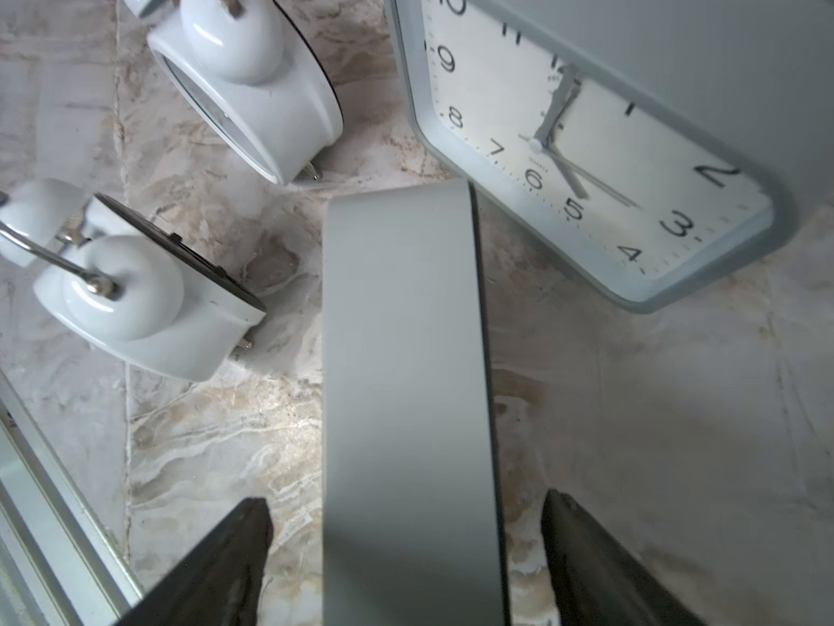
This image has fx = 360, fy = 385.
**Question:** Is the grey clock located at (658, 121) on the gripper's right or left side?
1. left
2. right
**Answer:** 2. right

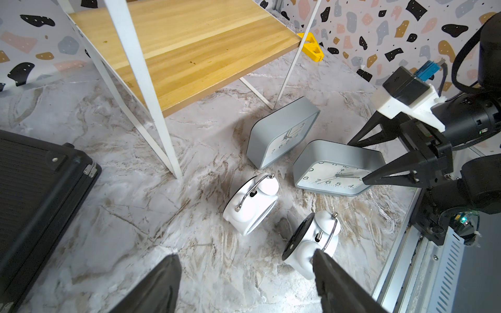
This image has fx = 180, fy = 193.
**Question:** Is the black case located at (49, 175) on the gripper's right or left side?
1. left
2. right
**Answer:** 1. left

